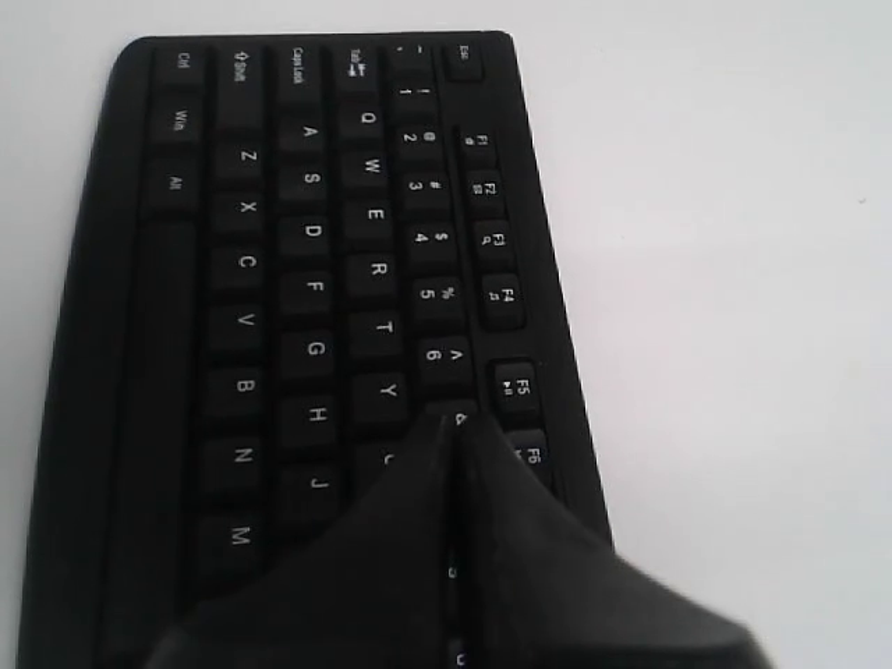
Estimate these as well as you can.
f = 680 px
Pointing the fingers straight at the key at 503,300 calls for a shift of 0.016 metres to the right and 0.005 metres up.
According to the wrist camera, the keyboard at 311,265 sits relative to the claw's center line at 0.014 metres up.
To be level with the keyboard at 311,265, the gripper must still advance 0.094 metres.
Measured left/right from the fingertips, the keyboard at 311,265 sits 0.040 metres to the left.
